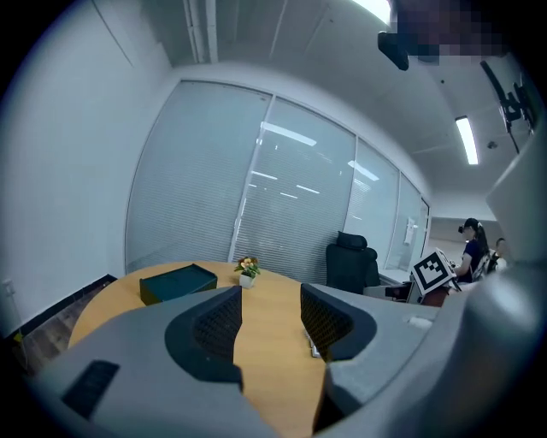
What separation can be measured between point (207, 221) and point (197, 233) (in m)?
0.133

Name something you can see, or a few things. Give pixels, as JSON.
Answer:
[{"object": "fan", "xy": [312, 346]}]

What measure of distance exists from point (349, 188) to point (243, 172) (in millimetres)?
1167

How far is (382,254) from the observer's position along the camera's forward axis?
5.079 feet

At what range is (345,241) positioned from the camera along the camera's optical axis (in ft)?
3.880

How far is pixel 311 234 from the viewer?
4.063 feet

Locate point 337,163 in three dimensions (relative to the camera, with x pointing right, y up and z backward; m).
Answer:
(0.703, 0.611, -1.274)

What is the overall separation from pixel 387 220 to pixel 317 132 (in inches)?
61.88

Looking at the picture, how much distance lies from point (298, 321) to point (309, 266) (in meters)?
0.894

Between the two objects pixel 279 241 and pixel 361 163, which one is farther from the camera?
pixel 361 163

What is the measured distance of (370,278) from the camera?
1.152 m

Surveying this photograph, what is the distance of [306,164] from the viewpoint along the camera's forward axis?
3.910 ft

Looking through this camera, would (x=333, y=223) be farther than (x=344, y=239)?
Yes

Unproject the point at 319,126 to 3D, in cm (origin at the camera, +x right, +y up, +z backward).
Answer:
(51.0, 103.6, -121.0)

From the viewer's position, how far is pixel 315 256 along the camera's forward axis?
4.145ft

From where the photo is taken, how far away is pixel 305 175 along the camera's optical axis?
3.918 feet

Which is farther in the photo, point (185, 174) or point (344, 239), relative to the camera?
point (344, 239)

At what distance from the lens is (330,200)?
1271 millimetres
